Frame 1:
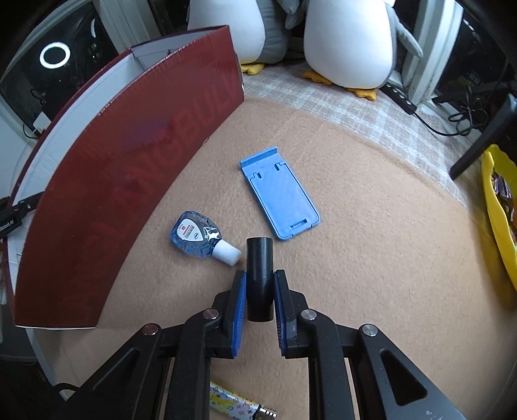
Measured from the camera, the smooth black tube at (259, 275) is 4.4in away.
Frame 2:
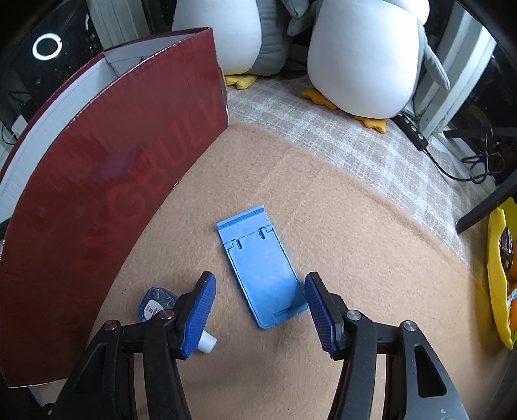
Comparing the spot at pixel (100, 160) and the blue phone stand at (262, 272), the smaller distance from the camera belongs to the spot at pixel (100, 160).
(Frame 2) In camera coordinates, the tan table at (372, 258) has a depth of 5.2in.
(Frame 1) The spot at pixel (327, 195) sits 6.2in from the camera.
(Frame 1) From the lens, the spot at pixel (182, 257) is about 5.9in away.
